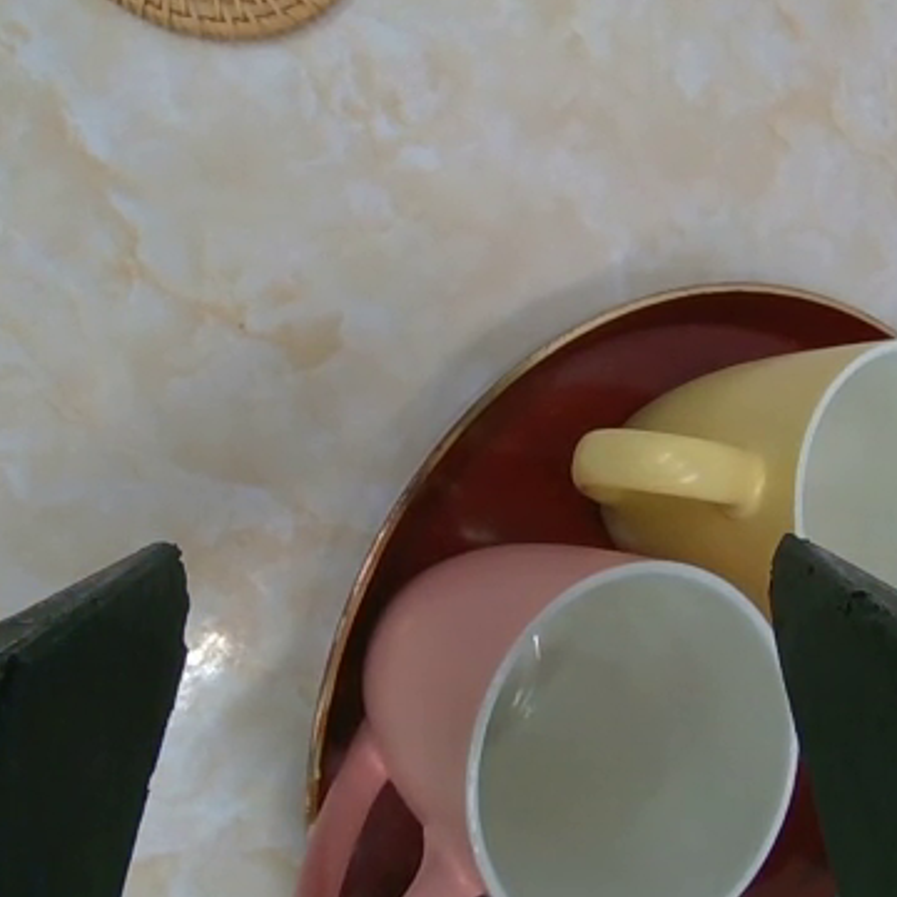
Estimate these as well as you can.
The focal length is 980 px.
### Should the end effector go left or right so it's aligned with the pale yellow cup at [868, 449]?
right

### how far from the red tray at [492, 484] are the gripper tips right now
approximately 0.147m

